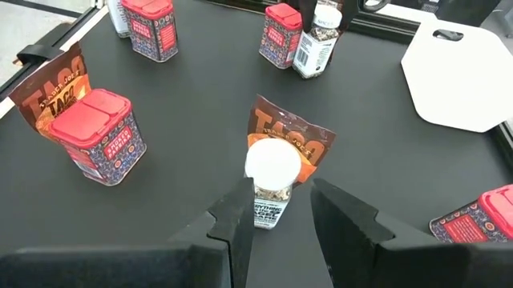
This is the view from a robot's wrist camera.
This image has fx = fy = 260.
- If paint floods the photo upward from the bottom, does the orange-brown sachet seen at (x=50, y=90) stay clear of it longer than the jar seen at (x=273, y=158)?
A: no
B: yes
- B
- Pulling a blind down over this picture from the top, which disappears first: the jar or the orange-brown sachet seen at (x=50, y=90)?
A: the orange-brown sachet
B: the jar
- A
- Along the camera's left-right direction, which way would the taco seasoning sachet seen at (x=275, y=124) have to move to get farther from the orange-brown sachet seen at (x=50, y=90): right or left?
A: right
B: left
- A
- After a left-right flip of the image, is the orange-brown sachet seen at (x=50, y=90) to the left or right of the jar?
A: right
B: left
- A
